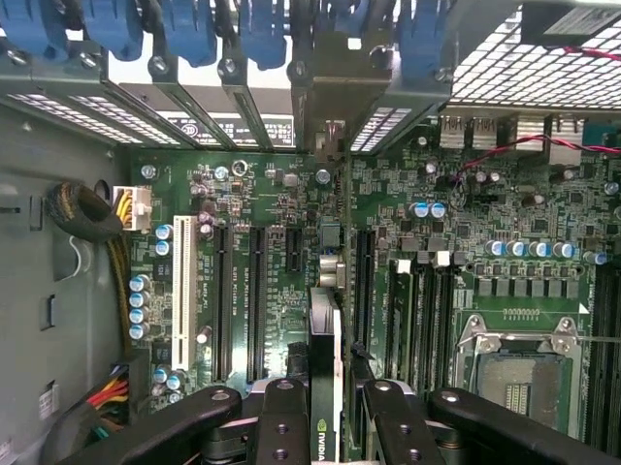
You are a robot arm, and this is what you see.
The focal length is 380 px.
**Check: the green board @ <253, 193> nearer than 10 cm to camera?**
No.

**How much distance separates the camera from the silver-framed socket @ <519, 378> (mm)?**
226

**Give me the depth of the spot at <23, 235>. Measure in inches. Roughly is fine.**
6

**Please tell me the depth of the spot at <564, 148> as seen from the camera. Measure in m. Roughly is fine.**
0.19

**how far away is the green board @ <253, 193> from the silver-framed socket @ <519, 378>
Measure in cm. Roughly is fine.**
19

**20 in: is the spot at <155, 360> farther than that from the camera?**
No.

